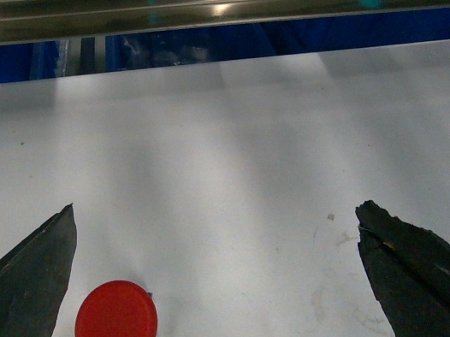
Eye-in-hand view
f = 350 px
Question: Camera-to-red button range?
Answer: about 15.4 cm

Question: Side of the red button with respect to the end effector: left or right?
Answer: left

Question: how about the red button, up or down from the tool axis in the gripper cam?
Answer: down

